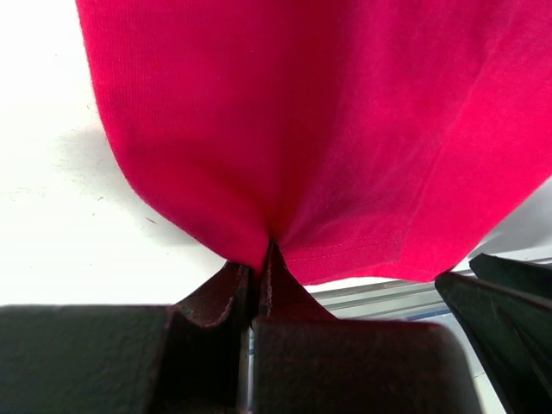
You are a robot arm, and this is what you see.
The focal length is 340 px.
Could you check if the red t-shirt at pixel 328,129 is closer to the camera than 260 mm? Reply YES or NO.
YES
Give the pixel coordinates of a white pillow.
No white pillow in view, so I can't say.
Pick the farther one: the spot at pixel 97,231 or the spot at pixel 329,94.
the spot at pixel 97,231
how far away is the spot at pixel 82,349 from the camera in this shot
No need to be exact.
31 mm
